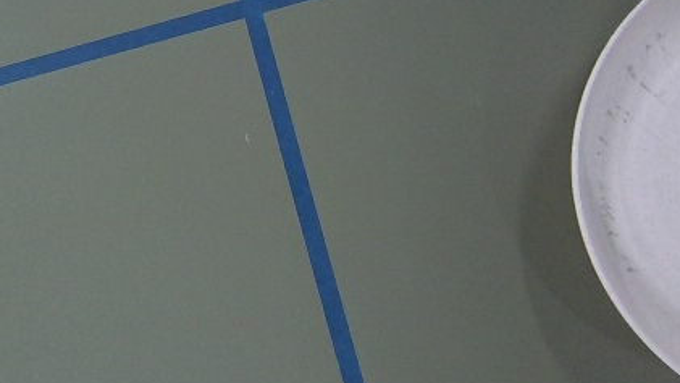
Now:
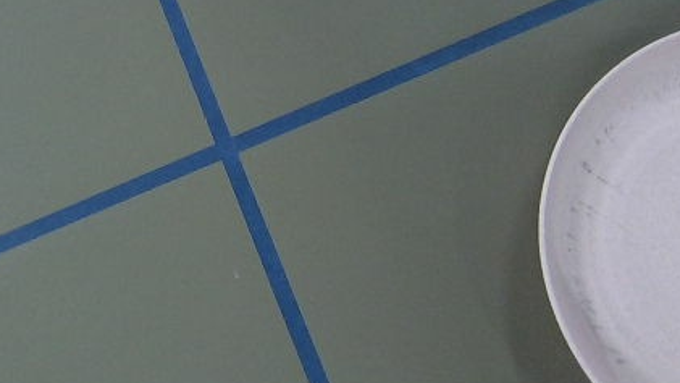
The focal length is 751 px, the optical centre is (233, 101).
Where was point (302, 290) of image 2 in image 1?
[314, 162]
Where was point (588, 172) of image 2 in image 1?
[632, 76]
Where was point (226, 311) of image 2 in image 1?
[232, 174]
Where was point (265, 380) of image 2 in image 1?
[264, 247]
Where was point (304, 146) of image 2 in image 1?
[335, 14]
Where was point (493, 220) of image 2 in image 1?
[523, 115]
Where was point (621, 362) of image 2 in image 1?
[632, 271]
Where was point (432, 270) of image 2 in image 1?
[451, 158]
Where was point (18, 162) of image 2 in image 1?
out of view
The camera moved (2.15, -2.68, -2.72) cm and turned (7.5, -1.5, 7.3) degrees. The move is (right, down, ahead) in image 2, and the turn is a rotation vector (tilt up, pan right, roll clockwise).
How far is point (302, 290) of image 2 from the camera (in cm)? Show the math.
Same point in image 1: (314, 162)
Lens distortion: small
With the camera's turn undone = (314, 162) rotated by (-7.5, 1.5, -7.3) degrees = (349, 250)
Shift in x = 349 - 302 = 47 px
Pixels from centre = 349 - 233 = 116 px
Depth = (focal length × move right - pixels from centre × move ahead) / shift = (751 × 2.15 - 116 × (-2.72)) / 47 = (1614.65 - (-315.52)) / 47 = 1930.17 / 47 = 41.1 cm
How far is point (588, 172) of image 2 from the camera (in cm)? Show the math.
Same point in image 1: (632, 76)
Lens distortion: small
With the camera's turn undone = (632, 76) rotated by (-7.5, 1.5, -7.3) degrees = (657, 122)
Shift in x = 657 - 588 = 69 px
Pixels from centre = 657 - 233 = 424 px
Depth = (focal length × move right - pixels from centre × move ahead) / shift = (751 × 2.15 - 424 × (-2.72)) / 69 = (1614.65 - (-1153.28)) / 69 = 2767.93 / 69 = 40.1 cm
